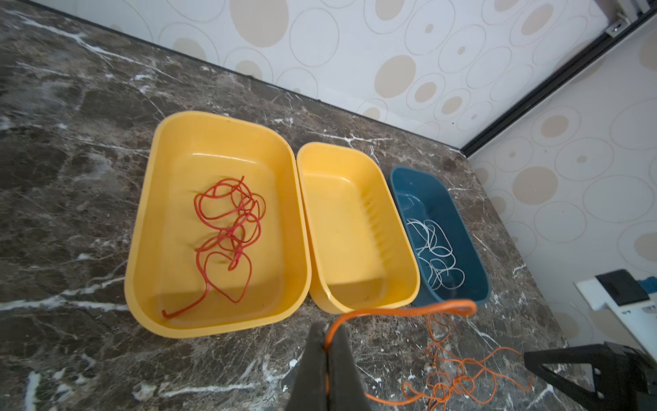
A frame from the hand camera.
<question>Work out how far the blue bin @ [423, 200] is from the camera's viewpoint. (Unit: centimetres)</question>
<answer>51.5 cm</answer>
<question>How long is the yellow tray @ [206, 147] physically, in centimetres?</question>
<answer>24.6 cm</answer>
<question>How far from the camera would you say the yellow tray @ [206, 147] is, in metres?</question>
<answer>0.327 m</answer>
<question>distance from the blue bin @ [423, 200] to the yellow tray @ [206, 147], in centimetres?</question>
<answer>43.6 cm</answer>
